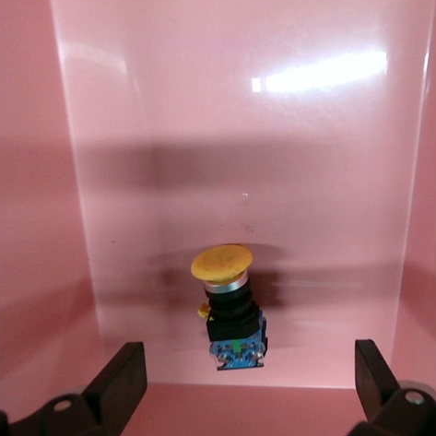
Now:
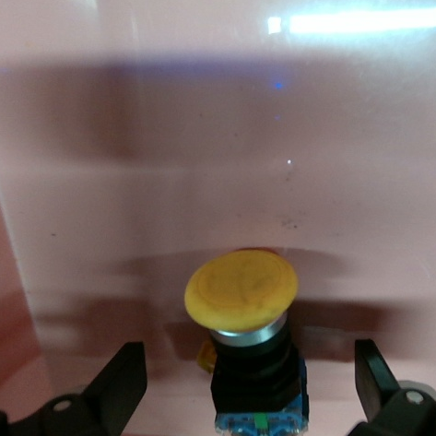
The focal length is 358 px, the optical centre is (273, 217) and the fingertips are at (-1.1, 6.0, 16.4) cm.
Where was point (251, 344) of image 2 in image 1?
[227, 291]
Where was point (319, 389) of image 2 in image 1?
[276, 338]
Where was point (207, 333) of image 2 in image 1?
[203, 290]
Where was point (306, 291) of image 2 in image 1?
[260, 268]
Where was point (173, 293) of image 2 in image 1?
[183, 273]
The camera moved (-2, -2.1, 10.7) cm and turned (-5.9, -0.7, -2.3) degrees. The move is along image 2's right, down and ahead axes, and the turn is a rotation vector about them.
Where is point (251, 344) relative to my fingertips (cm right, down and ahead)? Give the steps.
Same point in image 1: (227, 291)
Lens distortion: small
Corrected for the turn = (227, 291) rotated by (5.9, 0.7, 2.3) degrees = (230, 251)
Parallax in y = 251 − 344 = -93 px
Pixels from centre = 251 − 217 = 34 px
Depth = (focal length × move down − pixels from centre × move ahead) / parallax = (358 × (-2.1) − 34 × 10.7) / (-93) = (-751.8 − 363.8) / (-93) = -1115.6 / (-93) = 12.0 cm
Right of the camera = (x − centre x) × depth / focal length = (251 − 273) × 12.0 / 358 = -0.7 cm
Down from the camera = (y − centre y) × depth / focal length = (344 − 217) × 12.0 / 358 = 4.3 cm
Offset = (right, down, depth) − fingertips = (-0.7, 4.3, 12.0) − (-1.1, 6.0, 16.4) = (0.4, -1.7, -4.4) cm
Between the fingers? no
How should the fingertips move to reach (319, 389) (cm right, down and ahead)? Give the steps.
Same point in image 1: (276, 338)
Lens distortion: small
Corrected for the turn = (276, 338) rotated by (5.9, 0.7, 2.3) degrees = (276, 298)
Parallax in y = 298 − 389 = -91 px
Pixels from centre = 298 − 217 = 81 px
Depth = (focal length × move down − pixels from centre × move ahead) / parallax = (358 × (-2.1) − 81 × 10.7) / (-91) = (-751.8 − 866.7) / (-91) = -1618.5 / (-91) = 17.8 cm
Right of the camera = (x − centre x) × depth / focal length = (319 − 273) × 17.8 / 358 = 2.3 cm
Down from the camera = (y − centre y) × depth / focal length = (389 − 217) × 17.8 / 358 = 8.6 cm
Offset = (right, down, depth) − fingertips = (2.3, 8.6, 17.8) − (-1.1, 6.0, 16.4) = (3.4, 2.6, 1.4) cm
Between the fingers? no
